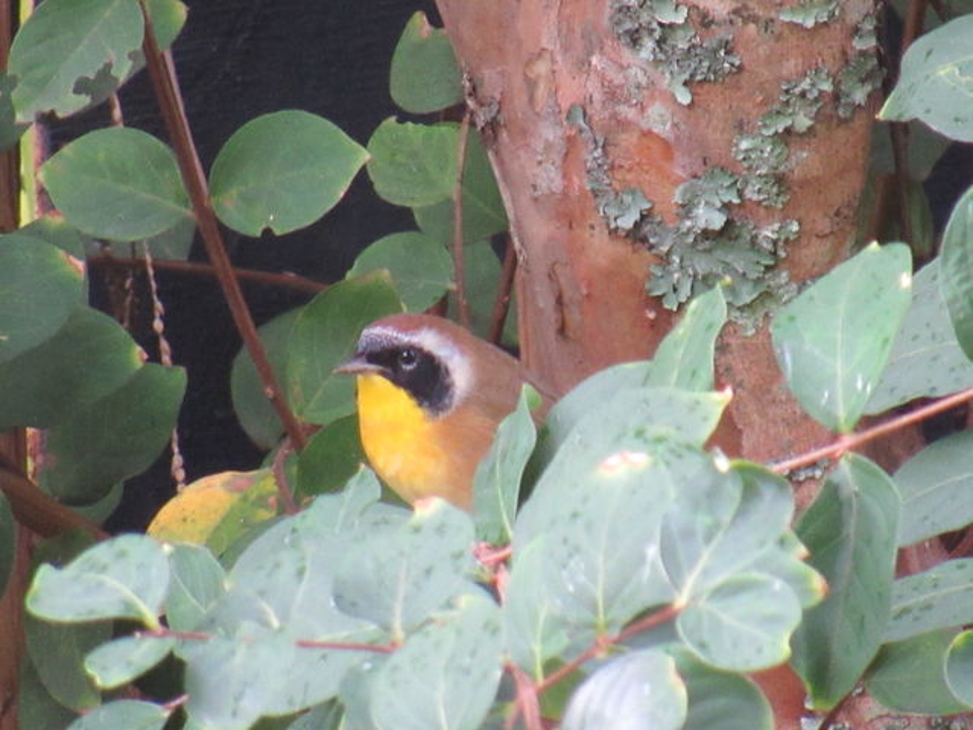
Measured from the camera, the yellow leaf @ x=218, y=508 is 0.494 m away.
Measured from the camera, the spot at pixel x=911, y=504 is 0.345 m away.
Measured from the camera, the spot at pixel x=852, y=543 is 0.320 m away.
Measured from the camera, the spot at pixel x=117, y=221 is 0.479 m away.
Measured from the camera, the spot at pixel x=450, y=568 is 0.308 m away.
